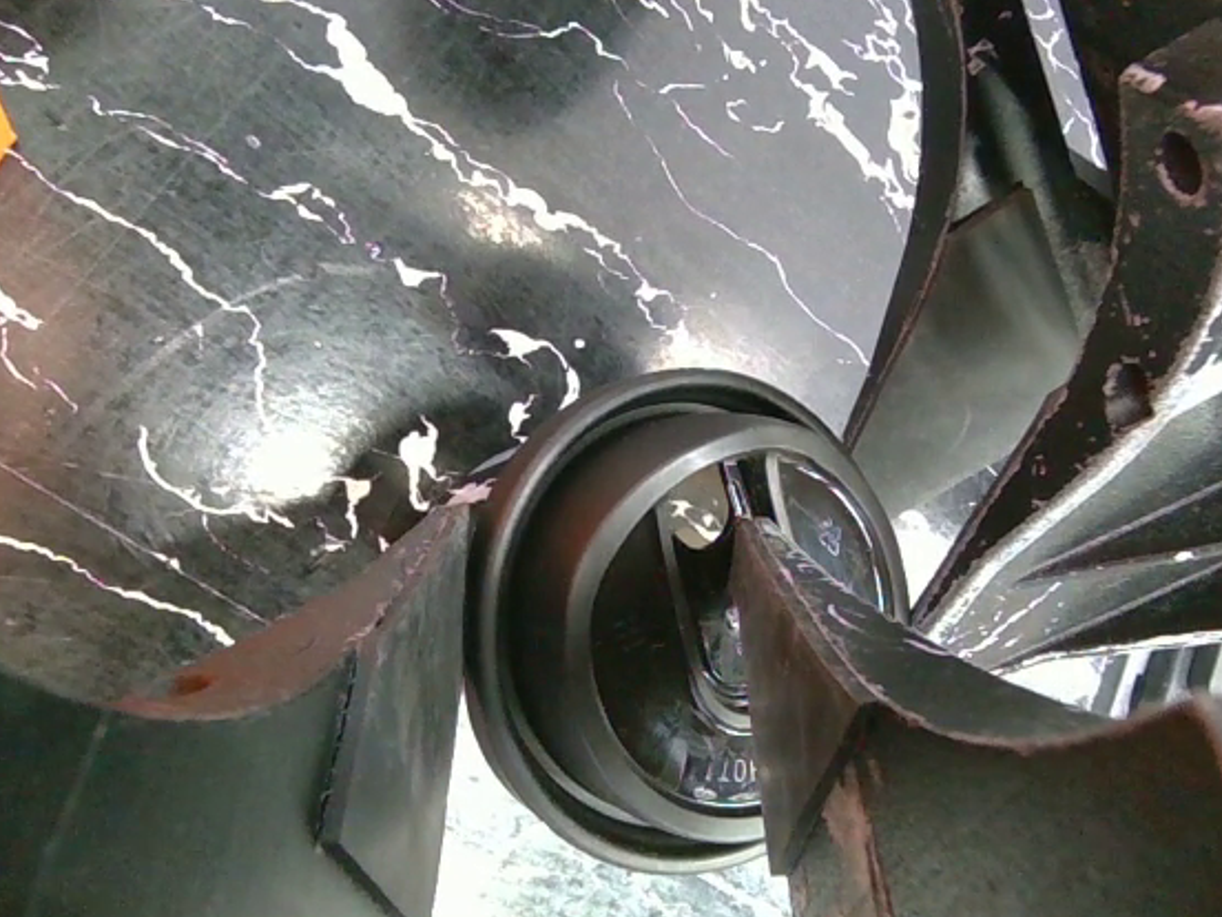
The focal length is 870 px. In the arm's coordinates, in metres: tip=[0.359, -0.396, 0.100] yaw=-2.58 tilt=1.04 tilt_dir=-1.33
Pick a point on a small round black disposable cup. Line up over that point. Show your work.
Small round black disposable cup: pixel (541, 665)
Going straight down, the gripper lands at: (609, 538)
Error right in the picture ≈ -0.016 m
Error up in the picture ≈ -0.020 m
Picture right, in the arm's axes = (cos(yaw), sin(yaw)) = (cos(-2.58), sin(-2.58)) = (-0.846, -0.533)
Picture up, in the arm's axes = (-sin(yaw), cos(yaw)) = (0.533, -0.846)
Move = error right × picture right + error up × picture up = -0.016 × (-0.846, -0.533) + (-0.020) × (0.533, -0.846) = (0.003, 0.025) m
Goal = tip + move = (0.359, -0.396) + (0.003, 0.025) = (0.362, -0.371) m
Distance to move = √(0.003² + 0.025²) = 0.025 m
Lined up before the move (within 0.02 m)? 0.025 ≥ 0.02, so no
